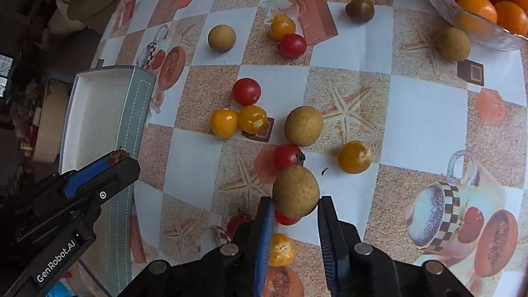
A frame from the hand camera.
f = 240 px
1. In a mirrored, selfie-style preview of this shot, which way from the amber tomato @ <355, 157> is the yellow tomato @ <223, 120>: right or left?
right
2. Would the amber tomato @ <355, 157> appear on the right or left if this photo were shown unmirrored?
right
